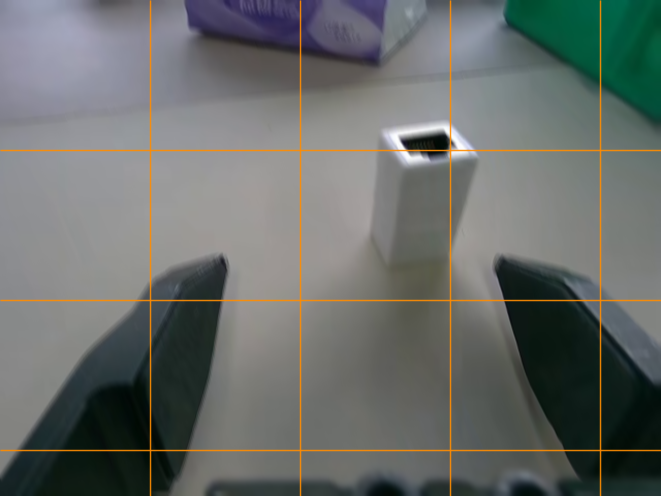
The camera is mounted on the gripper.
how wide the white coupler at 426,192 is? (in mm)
About 25 mm
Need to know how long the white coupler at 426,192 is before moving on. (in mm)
About 39 mm
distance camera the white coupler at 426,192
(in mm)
About 102 mm
